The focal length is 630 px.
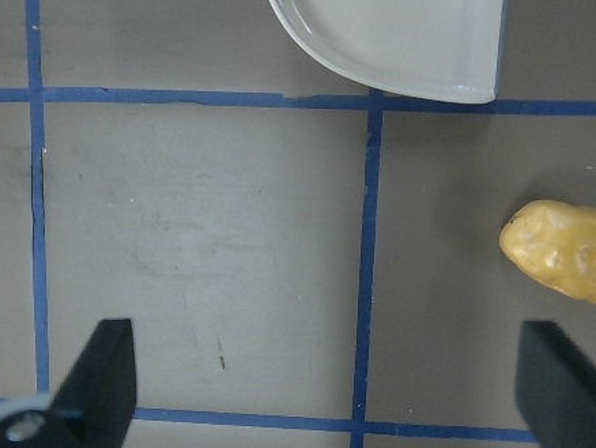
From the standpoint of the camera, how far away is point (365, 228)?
494 millimetres

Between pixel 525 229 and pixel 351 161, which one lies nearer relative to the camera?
pixel 525 229

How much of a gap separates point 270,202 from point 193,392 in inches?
6.71

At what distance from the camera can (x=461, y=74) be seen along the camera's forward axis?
1.525 ft

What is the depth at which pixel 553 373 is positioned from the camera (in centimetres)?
13.3

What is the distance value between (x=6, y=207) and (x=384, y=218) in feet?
0.987

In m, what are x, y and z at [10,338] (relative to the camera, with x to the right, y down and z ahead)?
(-0.237, 0.094, 0.516)

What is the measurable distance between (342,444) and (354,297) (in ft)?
0.408

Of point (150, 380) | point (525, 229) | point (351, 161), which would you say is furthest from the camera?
point (150, 380)

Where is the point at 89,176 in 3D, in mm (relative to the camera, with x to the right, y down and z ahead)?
(-165, -38, 490)

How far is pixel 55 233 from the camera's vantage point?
1.637 ft

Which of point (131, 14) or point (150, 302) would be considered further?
point (150, 302)

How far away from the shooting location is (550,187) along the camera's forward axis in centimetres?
48.6

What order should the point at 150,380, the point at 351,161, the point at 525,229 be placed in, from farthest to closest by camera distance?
the point at 150,380
the point at 351,161
the point at 525,229

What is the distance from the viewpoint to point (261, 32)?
1.538ft

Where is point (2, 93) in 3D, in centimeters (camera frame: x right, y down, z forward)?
(-23.1, -10.2, 48.0)

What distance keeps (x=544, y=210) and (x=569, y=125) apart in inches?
3.02

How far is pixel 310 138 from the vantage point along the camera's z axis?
1.581ft

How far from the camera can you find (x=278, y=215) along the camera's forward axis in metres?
0.494

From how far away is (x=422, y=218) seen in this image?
1.614 ft

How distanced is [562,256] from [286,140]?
0.702 ft

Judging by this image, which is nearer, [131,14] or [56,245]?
[131,14]

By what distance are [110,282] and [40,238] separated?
0.218 feet
